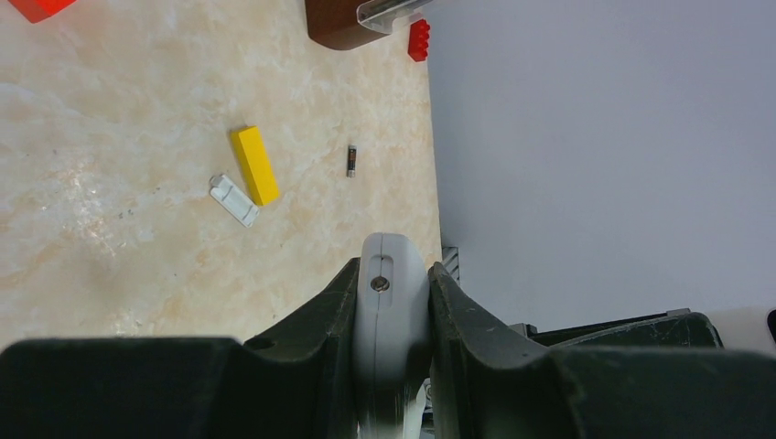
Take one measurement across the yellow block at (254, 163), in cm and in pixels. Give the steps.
Physical size ≈ 7.5 cm
Endpoints: (243, 129), (267, 203)
Size in pixels = √((267 − 243)² + (203 − 129)²) = 78 px
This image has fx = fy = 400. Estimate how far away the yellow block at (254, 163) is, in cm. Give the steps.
Depth = focal length × physical size / size in pixels = 400 × 7.5 / 78 = 38.5 cm
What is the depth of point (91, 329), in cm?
28.2
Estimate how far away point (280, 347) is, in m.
0.07
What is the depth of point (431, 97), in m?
0.80
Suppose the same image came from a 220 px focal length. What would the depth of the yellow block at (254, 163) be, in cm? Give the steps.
Depth = focal length × physical size / size in pixels = 220 × 7.5 / 78 = 21.2 cm
